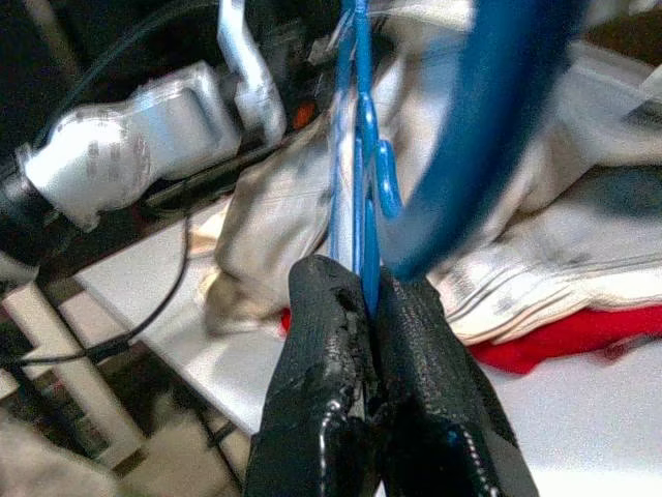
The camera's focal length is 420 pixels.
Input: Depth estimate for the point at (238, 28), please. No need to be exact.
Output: About 26 centimeters.
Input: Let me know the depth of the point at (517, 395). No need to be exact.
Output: I'd say 26 centimeters.
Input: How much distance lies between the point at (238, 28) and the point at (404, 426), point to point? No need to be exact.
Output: Close to 26 centimeters.
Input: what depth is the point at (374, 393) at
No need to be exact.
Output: Its depth is about 6 centimeters.
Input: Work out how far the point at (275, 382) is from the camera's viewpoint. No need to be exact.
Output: 6 centimeters from the camera.
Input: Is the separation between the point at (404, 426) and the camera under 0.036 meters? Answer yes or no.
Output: no
